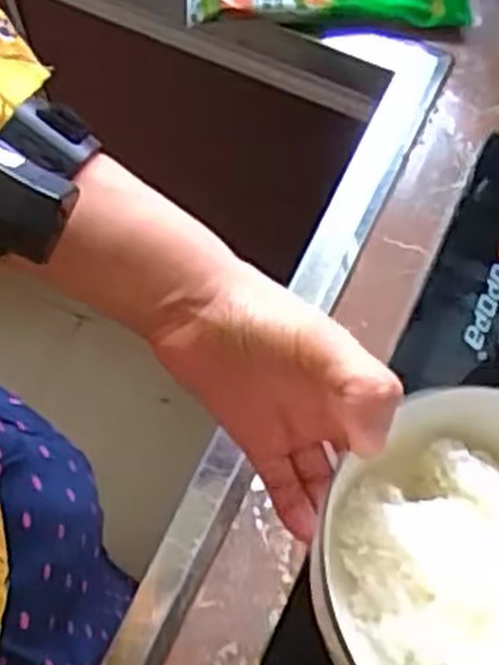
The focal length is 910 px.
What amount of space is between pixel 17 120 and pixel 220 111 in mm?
459

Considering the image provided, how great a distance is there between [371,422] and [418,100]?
0.390 meters

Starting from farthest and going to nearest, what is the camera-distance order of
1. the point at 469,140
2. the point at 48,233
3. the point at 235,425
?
the point at 469,140, the point at 235,425, the point at 48,233

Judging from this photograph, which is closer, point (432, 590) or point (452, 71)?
point (432, 590)

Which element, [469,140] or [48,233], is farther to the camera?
[469,140]

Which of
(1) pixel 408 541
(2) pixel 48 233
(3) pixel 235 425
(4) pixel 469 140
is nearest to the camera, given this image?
(2) pixel 48 233

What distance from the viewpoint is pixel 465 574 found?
354 millimetres

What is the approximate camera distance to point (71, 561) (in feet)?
1.714

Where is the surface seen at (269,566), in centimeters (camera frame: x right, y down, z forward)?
(1.0, 13.2, 53.7)

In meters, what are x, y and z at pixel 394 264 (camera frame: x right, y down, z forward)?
(0.096, -0.047, 0.609)

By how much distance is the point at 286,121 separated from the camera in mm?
769

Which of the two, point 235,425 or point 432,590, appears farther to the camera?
point 235,425

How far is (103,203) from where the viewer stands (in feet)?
1.193

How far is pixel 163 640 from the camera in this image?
52.6 cm

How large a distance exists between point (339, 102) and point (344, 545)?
1.417 feet

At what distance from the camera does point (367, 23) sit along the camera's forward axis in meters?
0.645

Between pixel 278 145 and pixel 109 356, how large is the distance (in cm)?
64.9

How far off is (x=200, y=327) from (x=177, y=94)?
1.591 ft

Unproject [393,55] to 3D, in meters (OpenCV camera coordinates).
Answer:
(0.104, -0.201, 0.649)

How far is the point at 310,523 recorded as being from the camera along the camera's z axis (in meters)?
0.405

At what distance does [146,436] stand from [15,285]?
0.301 metres

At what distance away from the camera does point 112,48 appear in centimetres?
79.1

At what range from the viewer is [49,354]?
4.470 feet
